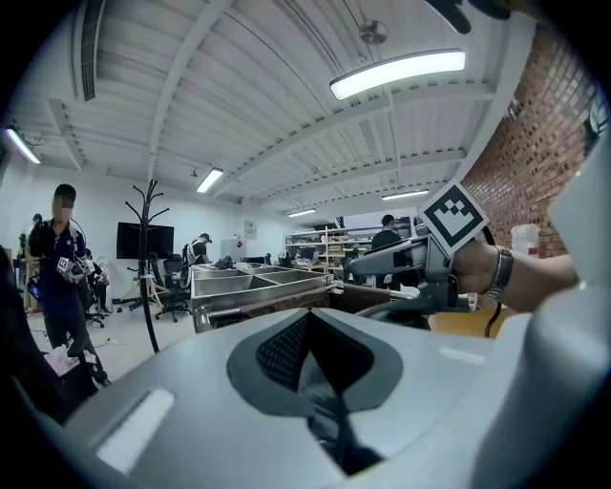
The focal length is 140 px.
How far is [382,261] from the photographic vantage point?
17.2 cm

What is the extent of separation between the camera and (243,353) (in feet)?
0.169

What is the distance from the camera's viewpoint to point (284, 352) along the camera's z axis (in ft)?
0.244

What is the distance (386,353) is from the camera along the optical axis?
48 millimetres

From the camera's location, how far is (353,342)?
2.41 inches

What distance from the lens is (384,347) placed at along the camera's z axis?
0.052 metres

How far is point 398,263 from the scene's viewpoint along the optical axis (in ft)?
0.531

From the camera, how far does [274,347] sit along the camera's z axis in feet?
0.219

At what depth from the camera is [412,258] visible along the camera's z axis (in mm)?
155
